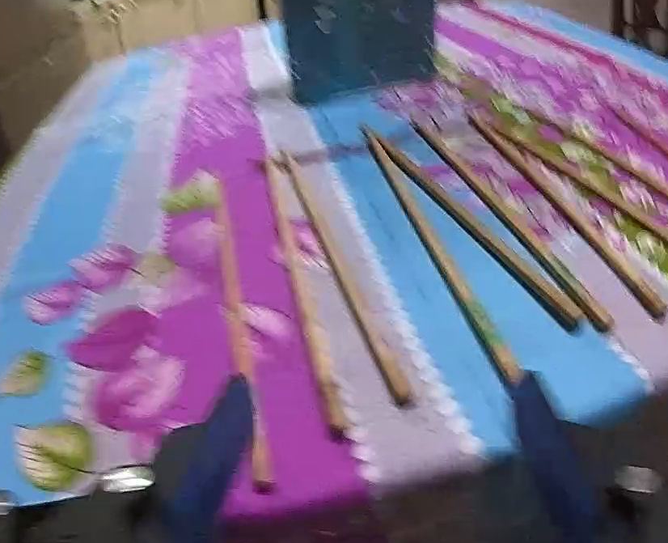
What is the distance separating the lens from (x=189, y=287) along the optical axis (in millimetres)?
247

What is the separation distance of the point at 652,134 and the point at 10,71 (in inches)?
40.72

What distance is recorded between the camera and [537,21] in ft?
2.169

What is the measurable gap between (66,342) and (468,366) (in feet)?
0.629

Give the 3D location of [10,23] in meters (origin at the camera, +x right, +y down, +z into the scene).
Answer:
(-0.668, -0.481, 0.757)

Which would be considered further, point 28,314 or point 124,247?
point 124,247

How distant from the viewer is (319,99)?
421 mm

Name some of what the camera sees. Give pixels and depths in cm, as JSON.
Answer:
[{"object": "chopsticks", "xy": [439, 248], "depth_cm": 24.3}, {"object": "holder", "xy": [356, 30], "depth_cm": 38.7}]

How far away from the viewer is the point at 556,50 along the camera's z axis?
52.0cm

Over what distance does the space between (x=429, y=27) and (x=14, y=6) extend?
0.897 metres

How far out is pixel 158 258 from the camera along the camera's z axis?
0.889 feet

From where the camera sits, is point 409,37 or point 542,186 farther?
point 409,37

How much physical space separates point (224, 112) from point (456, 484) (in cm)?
38.3

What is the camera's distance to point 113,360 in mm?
214

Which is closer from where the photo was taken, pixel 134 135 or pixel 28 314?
pixel 28 314

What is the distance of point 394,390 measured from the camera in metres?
0.184

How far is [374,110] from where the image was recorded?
0.397 metres

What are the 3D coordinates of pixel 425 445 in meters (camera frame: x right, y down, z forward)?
(0.031, 0.061, 0.166)
